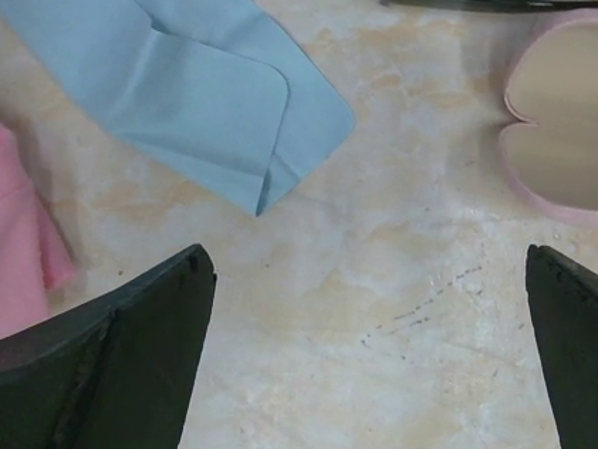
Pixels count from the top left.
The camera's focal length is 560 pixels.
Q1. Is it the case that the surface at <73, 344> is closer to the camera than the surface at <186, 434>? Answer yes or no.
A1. Yes.

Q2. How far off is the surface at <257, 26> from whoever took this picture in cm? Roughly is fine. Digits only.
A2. 24

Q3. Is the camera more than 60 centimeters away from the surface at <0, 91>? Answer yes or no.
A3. No.

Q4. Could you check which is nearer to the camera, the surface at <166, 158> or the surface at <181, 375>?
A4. surface at <181, 375>

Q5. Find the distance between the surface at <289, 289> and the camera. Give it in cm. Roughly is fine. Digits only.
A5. 26

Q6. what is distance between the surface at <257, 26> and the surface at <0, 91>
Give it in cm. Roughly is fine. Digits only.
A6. 11

